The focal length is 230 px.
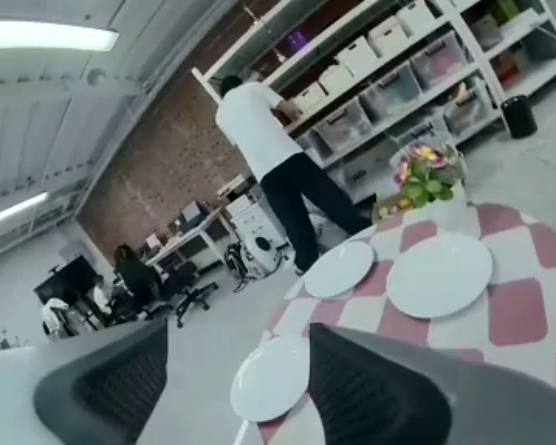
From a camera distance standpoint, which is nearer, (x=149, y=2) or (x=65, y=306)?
(x=149, y=2)

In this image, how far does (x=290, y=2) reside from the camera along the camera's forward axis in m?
1.422

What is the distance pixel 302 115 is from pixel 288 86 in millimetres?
672

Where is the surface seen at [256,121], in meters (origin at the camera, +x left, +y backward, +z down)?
(0.124, -1.393, -0.632)

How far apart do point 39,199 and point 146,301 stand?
2150 mm

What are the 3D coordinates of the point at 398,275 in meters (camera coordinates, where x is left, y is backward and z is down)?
(-0.187, -0.349, 0.081)

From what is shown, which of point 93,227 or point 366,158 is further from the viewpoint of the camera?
point 93,227

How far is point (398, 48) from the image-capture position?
143.1 centimetres

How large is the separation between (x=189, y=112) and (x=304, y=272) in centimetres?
229.6

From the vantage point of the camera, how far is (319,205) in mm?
1577

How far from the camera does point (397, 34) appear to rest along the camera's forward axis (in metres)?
1.392

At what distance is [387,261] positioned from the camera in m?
0.405

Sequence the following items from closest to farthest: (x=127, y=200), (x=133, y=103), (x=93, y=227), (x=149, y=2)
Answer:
1. (x=149, y=2)
2. (x=133, y=103)
3. (x=127, y=200)
4. (x=93, y=227)

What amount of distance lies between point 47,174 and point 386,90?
4369 mm

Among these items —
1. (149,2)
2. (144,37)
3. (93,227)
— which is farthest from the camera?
(93,227)

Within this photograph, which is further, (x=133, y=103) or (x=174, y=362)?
(x=133, y=103)

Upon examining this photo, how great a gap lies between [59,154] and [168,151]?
1.671 m

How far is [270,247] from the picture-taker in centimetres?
227.6

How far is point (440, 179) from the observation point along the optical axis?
31.7cm

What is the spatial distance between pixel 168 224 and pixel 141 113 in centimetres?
168.9

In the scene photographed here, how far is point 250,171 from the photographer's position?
108.79 inches

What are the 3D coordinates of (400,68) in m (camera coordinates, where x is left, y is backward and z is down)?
(-0.911, -1.437, -1.067)

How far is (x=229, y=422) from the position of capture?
97.3cm
